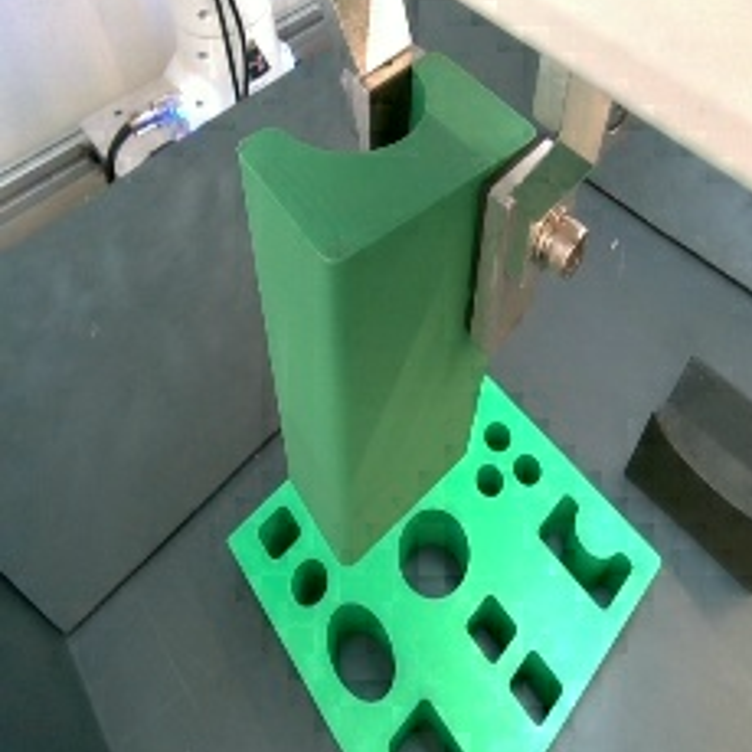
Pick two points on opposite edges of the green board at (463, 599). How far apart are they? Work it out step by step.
True size ~ 24.3 cm
Opposite edges: (310, 686), (618, 513)
Apparent size = sqrt((618 - 310)**2 + (686 - 513)**2) = 353 px
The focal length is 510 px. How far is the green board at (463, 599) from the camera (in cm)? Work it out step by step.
Depth = focal length * true size / apparent size = 510 * 24.3 / 353 = 35.1 cm
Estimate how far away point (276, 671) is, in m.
0.388
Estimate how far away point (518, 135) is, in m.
0.130
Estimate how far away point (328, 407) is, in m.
0.133
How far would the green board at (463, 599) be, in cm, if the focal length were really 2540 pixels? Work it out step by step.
Depth = focal length * true size / apparent size = 2540 * 24.3 / 353 = 174.8 cm
